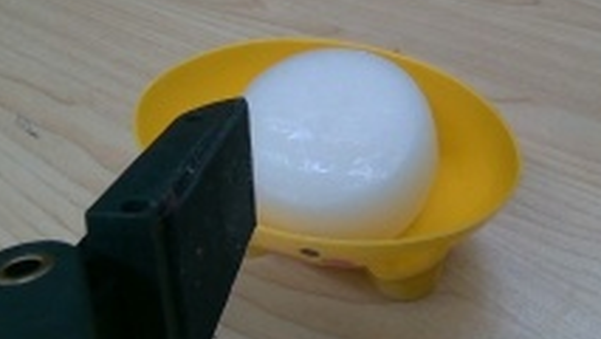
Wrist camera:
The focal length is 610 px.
Measured from the camera, the closer of the point at <500, 312> and the point at <88, 303> is the point at <88, 303>.
The point at <486, 122> has a depth from the camera of 19.0 centimeters.
Seen from the camera, the point at <49, 21> lies at a depth of 33.5 centimeters.
Of the point at <204, 176> and the point at <323, 94>, the one with the larger depth is the point at <323, 94>.
In camera coordinates, the point at <526, 289> has a depth of 21.0 centimeters.
